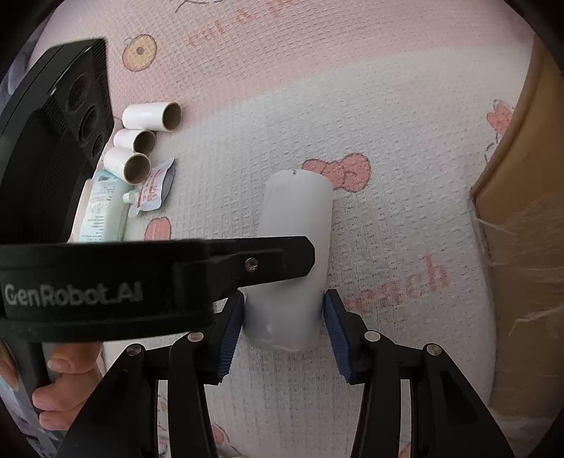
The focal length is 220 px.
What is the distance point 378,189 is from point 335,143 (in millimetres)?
59

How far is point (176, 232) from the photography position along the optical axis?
21.3 cm

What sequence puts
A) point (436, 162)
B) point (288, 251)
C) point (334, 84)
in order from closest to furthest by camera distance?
point (288, 251) → point (436, 162) → point (334, 84)

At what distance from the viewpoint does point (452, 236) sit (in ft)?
0.41

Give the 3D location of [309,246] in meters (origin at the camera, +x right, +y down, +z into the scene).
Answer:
(0.013, 0.005, 0.105)

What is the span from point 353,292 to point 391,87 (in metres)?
0.21

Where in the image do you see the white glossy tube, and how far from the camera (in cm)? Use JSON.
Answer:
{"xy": [296, 211], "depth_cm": 11.8}

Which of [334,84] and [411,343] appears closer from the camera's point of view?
[411,343]

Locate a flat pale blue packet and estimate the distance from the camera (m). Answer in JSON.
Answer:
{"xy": [103, 207], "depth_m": 0.229}

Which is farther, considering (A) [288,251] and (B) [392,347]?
(A) [288,251]

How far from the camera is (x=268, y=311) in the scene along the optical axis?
0.11m

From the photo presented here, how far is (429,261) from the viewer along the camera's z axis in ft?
0.42

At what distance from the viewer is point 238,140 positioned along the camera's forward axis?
215mm

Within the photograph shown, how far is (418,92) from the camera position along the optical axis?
15.5 centimetres

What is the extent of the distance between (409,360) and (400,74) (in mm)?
260

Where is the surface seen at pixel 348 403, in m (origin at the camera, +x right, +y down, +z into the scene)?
(0.049, 0.123, 0.119)

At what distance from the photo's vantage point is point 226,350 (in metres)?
0.08

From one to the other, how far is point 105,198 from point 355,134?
1.083ft

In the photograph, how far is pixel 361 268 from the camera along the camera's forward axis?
145mm
